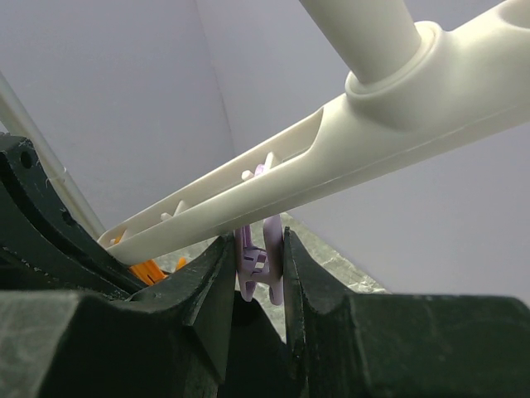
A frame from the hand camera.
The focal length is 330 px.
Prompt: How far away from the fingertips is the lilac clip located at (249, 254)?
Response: 0.5 inches

